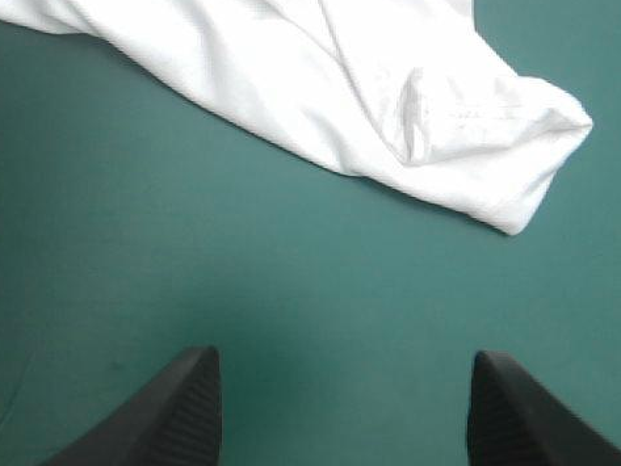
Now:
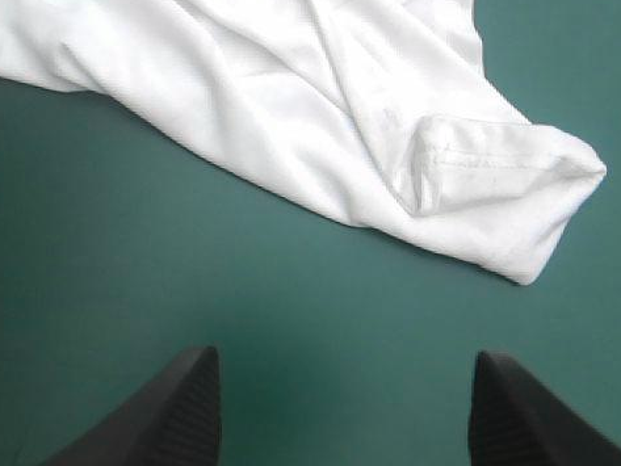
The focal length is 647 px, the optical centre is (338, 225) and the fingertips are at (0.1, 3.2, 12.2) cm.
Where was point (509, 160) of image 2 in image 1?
[499, 111]
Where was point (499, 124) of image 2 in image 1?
[489, 75]
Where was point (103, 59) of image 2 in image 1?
[96, 1]
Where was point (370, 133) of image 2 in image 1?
[363, 82]
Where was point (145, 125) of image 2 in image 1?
[136, 68]
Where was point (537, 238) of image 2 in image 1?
[525, 188]
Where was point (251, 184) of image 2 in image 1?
[244, 131]
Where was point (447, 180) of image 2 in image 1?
[437, 130]
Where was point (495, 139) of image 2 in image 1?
[485, 91]
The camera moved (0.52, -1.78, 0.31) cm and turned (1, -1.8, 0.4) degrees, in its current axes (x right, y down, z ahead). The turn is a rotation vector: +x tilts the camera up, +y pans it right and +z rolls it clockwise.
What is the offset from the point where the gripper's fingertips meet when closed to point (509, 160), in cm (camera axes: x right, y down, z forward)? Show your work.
Same point in image 1: (499, 111)
Lens distortion: small
Corrected for the turn = (499, 111) rotated by (-1, 1.8, -0.4) degrees = (519, 121)
Parallax in y = 121 - 160 = -39 px
Pixels from centre = 121 - 225 = -104 px
Depth = (focal length * move down - pixels from centre * move ahead) / parallax = (647 * (-1.78) - (-104) * 0.31) / (-39) = (-1151.66 - (-32.24)) / (-39) = -1119.42 / (-39) = 28.7 cm
Right of the camera = (x - centre x) * depth / focal length = (509 - 338) * 28.7 / 647 = 7.6 cm
Down from the camera = (y - centre y) * depth / focal length = (160 - 225) * 28.7 / 647 = -2.9 cm
Offset = (right, down, depth) - fingertips = (7.6, -2.9, 28.7) - (0.1, 3.2, 12.2) = (7.5, -6.1, 16.5) cm
Between the fingers? no
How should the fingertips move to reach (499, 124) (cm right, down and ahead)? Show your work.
Same point in image 1: (489, 75)
Lens distortion: small
Corrected for the turn = (489, 75) rotated by (-1, 1.8, -0.4) degrees = (509, 85)
Parallax in y = 85 - 124 = -39 px
Pixels from centre = 85 - 225 = -140 px
Depth = (focal length * move down - pixels from centre * move ahead) / parallax = (647 * (-1.78) - (-140) * 0.31) / (-39) = (-1151.66 - (-43.4)) / (-39) = -1108.26 / (-39) = 28.4 cm
Right of the camera = (x - centre x) * depth / focal length = (499 - 338) * 28.4 / 647 = 7.1 cm
Down from the camera = (y - centre y) * depth / focal length = (124 - 225) * 28.4 / 647 = -4.4 cm
Offset = (right, down, depth) - fingertips = (7.1, -4.4, 28.4) - (0.1, 3.2, 12.2) = (7.0, -7.6, 16.2) cm
Between the fingers? no
